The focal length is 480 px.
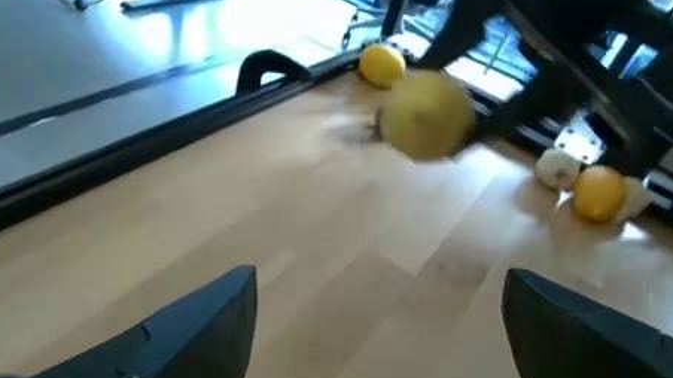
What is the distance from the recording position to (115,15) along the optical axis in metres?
2.489

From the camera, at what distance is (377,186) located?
0.481 metres

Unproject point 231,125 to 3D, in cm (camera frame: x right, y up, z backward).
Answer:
(-10.8, 6.5, -49.7)

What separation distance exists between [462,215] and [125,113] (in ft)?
5.624

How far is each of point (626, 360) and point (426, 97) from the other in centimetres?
22.8

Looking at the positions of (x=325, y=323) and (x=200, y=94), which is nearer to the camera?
(x=325, y=323)

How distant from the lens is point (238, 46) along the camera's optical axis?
101.27 inches

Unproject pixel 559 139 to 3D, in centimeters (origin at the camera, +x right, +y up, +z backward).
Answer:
(28.0, 6.2, -61.5)

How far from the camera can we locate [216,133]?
48.1 cm

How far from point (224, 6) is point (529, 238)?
2853 mm

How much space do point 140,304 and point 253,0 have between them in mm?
3123

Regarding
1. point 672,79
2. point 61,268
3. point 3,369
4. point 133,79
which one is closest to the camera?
point 3,369

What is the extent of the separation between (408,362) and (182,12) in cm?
278.4

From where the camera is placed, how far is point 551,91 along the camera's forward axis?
0.272 metres

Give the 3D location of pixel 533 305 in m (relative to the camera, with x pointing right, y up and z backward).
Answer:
(0.038, -0.022, -0.092)

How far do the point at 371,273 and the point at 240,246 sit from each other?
0.106 meters

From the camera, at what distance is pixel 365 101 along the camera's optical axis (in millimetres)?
614

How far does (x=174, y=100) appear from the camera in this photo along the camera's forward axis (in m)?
2.034

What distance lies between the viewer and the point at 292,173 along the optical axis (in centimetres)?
46.3

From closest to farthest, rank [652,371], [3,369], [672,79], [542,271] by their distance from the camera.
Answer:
[652,371]
[3,369]
[542,271]
[672,79]

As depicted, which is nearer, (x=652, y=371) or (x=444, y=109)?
(x=652, y=371)

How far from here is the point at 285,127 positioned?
1.708ft
